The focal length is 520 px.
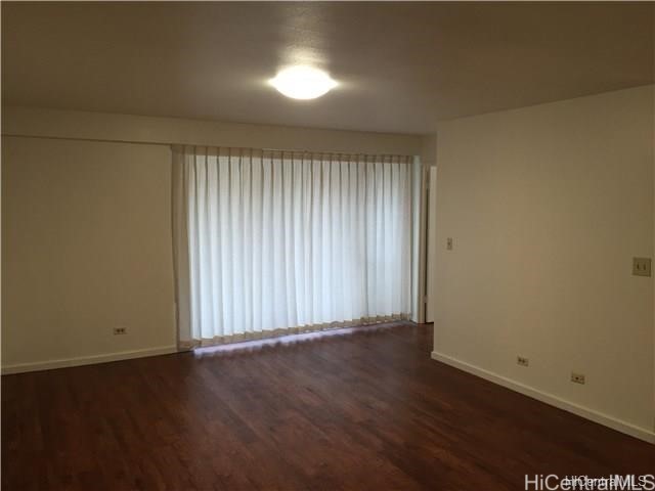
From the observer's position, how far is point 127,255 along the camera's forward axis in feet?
17.0

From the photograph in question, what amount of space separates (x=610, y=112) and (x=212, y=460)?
3.53m

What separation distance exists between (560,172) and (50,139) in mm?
4416

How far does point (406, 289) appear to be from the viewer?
686cm

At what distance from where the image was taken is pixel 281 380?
4.70 meters

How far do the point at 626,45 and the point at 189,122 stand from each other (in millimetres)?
3964

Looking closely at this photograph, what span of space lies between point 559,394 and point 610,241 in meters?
1.27

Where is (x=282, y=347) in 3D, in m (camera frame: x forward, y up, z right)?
(5.73, -1.12, -0.49)

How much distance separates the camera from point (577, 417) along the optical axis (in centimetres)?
387

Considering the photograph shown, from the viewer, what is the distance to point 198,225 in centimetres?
554

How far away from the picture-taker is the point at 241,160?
18.8 ft

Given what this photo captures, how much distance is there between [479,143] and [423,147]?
1974mm

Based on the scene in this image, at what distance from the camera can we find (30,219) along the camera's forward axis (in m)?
4.77

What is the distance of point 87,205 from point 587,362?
4.54 metres

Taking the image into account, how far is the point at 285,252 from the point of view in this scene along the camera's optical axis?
19.8 ft

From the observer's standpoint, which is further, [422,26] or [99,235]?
[99,235]

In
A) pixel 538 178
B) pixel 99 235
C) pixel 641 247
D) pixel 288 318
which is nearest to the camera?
pixel 641 247

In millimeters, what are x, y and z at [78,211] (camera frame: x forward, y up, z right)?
(4949, 325, -2362)

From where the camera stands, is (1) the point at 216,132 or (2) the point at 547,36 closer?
(2) the point at 547,36

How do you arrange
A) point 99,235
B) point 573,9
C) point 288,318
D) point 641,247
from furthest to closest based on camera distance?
1. point 288,318
2. point 99,235
3. point 641,247
4. point 573,9

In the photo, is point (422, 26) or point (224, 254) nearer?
point (422, 26)

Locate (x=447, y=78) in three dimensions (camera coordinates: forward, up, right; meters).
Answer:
(3.30, 1.06, 0.76)

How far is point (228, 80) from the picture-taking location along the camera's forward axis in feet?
11.2
